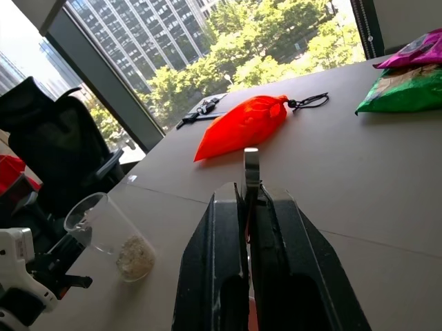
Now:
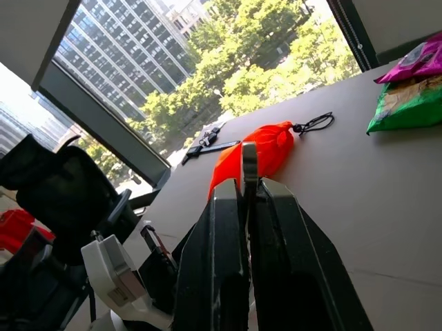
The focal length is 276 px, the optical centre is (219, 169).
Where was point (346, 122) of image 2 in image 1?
[340, 102]
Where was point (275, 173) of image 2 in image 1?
[264, 141]
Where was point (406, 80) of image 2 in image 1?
[403, 67]
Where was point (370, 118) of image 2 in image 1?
[362, 100]
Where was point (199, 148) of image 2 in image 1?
[196, 115]
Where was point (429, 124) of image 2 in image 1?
[414, 108]
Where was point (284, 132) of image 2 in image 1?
[279, 105]
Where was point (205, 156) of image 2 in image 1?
[200, 122]
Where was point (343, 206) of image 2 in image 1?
[319, 172]
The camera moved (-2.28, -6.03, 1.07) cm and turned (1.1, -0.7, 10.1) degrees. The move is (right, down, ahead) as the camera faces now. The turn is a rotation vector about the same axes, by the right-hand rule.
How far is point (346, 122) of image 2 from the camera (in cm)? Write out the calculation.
In image 1: (340, 102)
Lens distortion: small
Corrected for the turn = (340, 102) rotated by (-1.1, 0.7, -10.1) degrees = (330, 87)
Disparity in y = 87 - 122 = -35 px
Pixels from centre = 87 - 169 = -82 px
Depth = (focal length × move down - pixels from centre × move ahead) / disparity = (276 × (-6.03) - (-82) × 1.07) / (-35) = (-1664.28 - (-87.74)) / (-35) = -1576.54 / (-35) = 45.0 cm
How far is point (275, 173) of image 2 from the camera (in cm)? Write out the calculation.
In image 1: (264, 141)
Lens distortion: small
Corrected for the turn = (264, 141) rotated by (-1.1, 0.7, -10.1) degrees = (262, 139)
Disparity in y = 139 - 173 = -34 px
Pixels from centre = 139 - 169 = -30 px
Depth = (focal length × move down - pixels from centre × move ahead) / disparity = (276 × (-6.03) - (-30) × 1.07) / (-34) = (-1664.28 - (-32.1)) / (-34) = -1632.18 / (-34) = 48.0 cm
